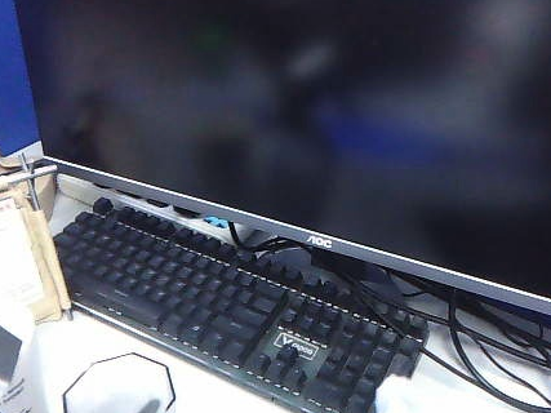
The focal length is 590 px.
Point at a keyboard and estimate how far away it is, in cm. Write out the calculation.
Position in the image: (267, 324)
Edges: (205, 367), (256, 255)
Span in the image = sqrt((256 - 205)^2 + (367 - 255)^2) = 123 px
Actual span: about 13.5 cm
Depth = focal length * actual span / span in the image = 590 * 13.5 / 123 = 64.8 cm
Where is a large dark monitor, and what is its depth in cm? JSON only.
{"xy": [457, 79], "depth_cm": 43.6}
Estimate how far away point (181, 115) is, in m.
0.538
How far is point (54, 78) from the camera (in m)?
0.565
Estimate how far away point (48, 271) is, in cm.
60.0
